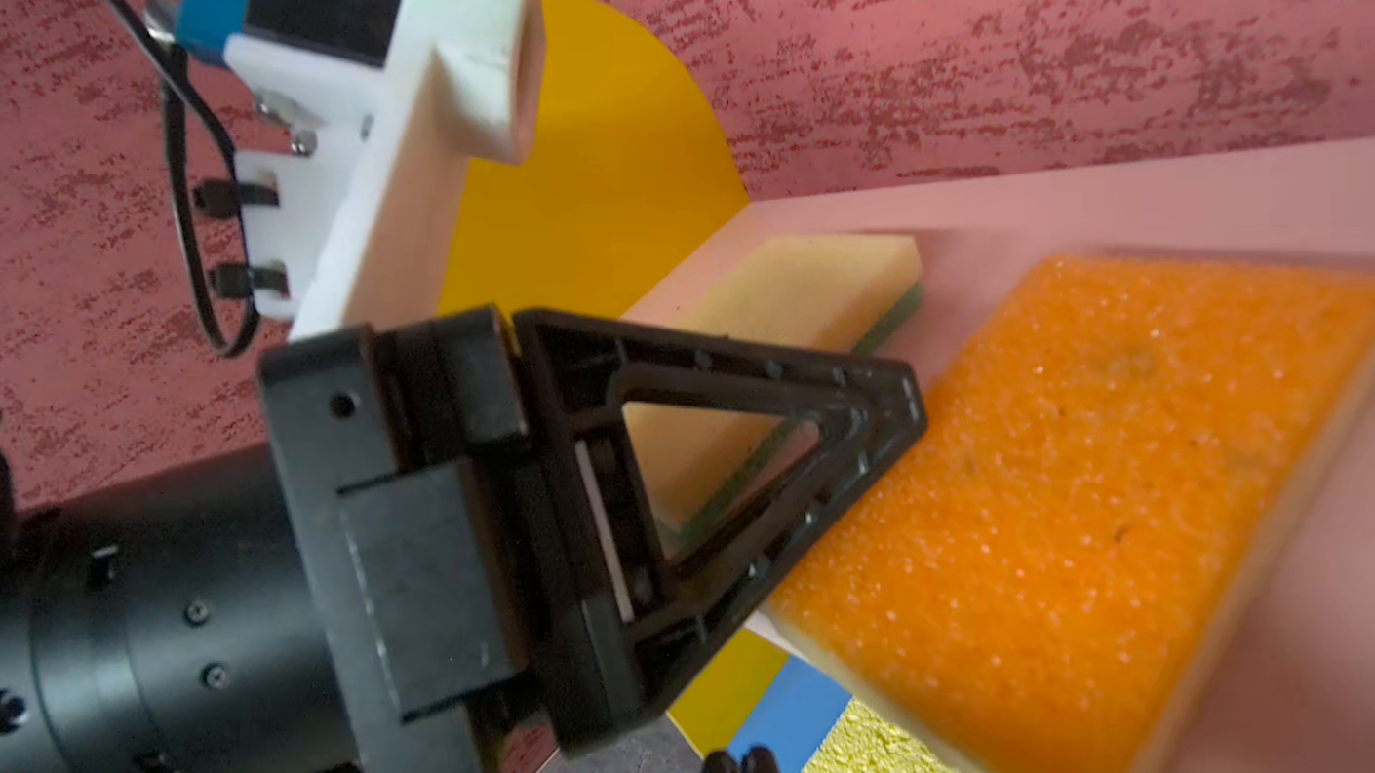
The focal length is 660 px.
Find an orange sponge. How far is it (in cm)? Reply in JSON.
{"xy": [1022, 598], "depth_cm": 11.1}
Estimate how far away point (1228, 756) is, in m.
0.096
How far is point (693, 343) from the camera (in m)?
0.116
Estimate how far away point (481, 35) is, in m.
0.127
